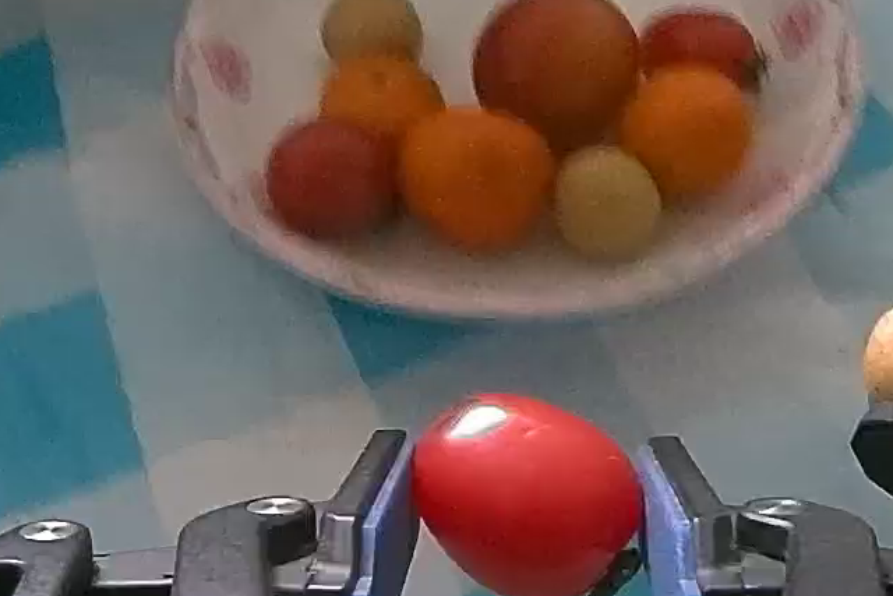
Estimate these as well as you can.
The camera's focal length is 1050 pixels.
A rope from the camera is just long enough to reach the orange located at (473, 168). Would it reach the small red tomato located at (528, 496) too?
yes
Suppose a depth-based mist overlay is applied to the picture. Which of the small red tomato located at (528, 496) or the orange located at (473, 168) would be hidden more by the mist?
the orange
